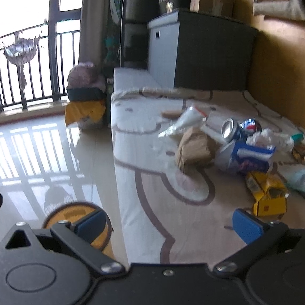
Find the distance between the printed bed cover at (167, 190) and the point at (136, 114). 32.7 cm.
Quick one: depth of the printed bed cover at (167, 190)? 32.2 cm.
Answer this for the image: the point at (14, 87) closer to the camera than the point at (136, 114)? No.
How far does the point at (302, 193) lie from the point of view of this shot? 31.0 cm.
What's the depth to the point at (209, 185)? 33.7 cm.
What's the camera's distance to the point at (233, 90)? 80.8 cm.
